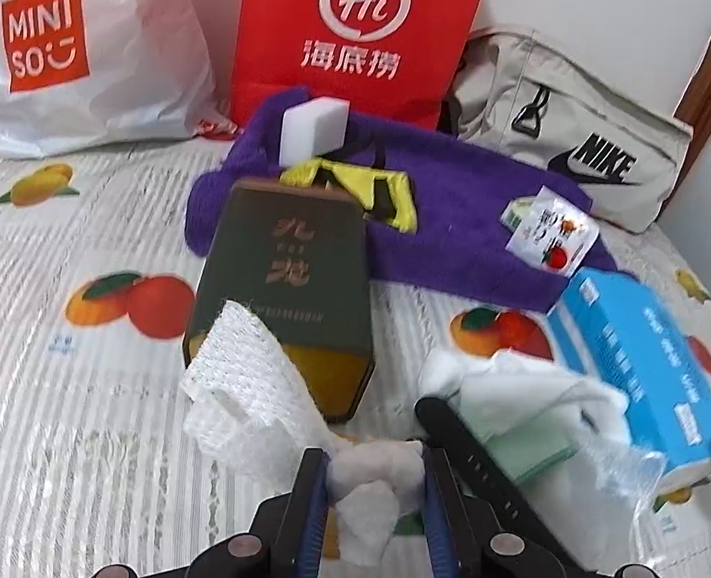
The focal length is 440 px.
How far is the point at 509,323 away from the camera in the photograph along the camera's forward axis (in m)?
0.305

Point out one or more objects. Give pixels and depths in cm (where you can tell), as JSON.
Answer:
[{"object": "Miniso bag", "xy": [59, 33]}, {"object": "fruit-print tablecloth", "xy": [23, 462], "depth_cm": 15.6}, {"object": "small snack packet", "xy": [552, 226], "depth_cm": 34.7}, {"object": "dark box", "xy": [288, 283], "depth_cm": 19.1}, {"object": "white foam net wrap", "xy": [245, 398]}, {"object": "white sponge", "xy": [313, 130], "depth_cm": 34.4}]

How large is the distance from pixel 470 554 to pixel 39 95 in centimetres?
42.0

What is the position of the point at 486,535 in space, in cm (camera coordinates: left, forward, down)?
(-2.6, 7.5, 4.9)

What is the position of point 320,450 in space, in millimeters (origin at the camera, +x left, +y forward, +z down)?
(10, 115, 44)

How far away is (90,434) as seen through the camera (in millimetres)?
178

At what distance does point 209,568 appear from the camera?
0.211 feet

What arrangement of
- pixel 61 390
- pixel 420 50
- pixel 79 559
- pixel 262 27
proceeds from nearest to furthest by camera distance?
pixel 79 559
pixel 61 390
pixel 262 27
pixel 420 50

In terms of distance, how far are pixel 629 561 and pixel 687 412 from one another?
9.6 centimetres

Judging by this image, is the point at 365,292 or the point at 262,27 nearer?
the point at 365,292

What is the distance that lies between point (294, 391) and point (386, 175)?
26.2 cm

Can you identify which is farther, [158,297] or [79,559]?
[158,297]

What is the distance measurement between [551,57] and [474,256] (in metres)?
0.302

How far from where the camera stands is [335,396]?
7.83 inches

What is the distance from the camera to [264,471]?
11.6 centimetres

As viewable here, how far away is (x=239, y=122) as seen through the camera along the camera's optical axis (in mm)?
436

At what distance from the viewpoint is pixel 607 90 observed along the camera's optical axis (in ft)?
1.403

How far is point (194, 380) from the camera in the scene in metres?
0.123
